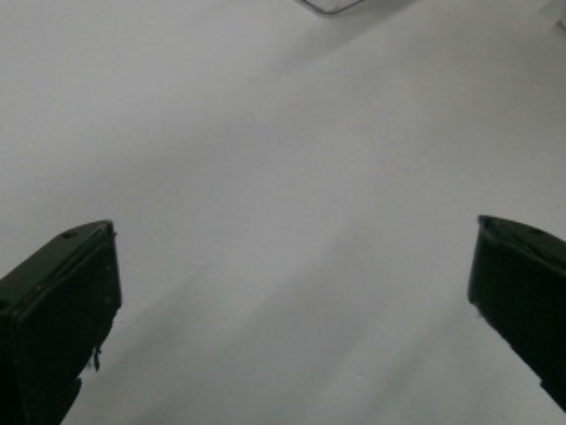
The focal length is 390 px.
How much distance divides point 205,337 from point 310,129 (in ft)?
0.319

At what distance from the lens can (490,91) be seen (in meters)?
0.199

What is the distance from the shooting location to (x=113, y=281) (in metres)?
0.083

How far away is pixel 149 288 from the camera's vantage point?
0.123m

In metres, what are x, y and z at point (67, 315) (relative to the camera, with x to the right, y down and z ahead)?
(-0.039, 0.018, 0.067)

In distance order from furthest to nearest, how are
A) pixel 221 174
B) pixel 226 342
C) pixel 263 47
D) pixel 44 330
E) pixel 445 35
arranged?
1. pixel 445 35
2. pixel 263 47
3. pixel 221 174
4. pixel 226 342
5. pixel 44 330

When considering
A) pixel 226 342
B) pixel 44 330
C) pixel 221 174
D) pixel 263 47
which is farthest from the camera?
pixel 263 47

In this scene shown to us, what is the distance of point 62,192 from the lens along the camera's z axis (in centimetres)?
13.8

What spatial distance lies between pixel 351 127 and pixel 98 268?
128 mm

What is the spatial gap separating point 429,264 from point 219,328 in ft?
0.248

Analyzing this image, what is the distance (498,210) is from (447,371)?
6.9 cm

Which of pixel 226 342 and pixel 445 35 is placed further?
pixel 445 35

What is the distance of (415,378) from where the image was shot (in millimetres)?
119

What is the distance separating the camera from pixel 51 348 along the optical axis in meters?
0.062

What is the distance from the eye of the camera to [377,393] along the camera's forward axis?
11.5cm

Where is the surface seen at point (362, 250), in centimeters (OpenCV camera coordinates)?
(2.8, 1.3, 14.1)

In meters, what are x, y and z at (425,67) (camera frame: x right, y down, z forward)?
(0.072, -0.073, 0.204)

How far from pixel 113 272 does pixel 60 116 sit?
10.8cm

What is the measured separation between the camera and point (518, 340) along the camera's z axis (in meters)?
0.082

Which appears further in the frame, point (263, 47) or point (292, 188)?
point (263, 47)

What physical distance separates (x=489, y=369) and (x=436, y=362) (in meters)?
0.016

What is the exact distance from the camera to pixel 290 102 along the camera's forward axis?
0.178 metres

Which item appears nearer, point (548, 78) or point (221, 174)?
point (221, 174)
